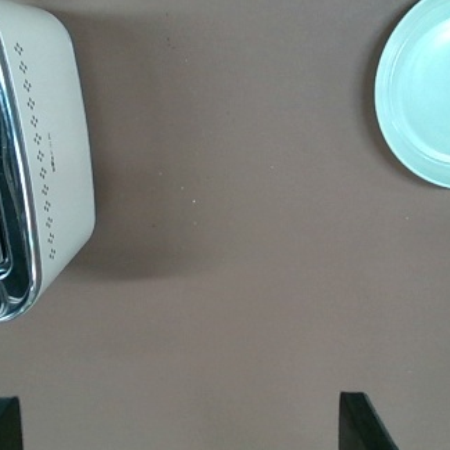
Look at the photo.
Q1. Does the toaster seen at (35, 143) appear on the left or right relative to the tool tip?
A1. left

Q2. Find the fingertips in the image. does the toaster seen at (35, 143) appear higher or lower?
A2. higher

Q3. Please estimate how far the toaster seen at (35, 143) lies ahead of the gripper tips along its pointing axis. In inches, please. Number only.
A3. 9.7

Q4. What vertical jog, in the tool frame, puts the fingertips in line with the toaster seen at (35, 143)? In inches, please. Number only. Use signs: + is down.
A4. -3.4

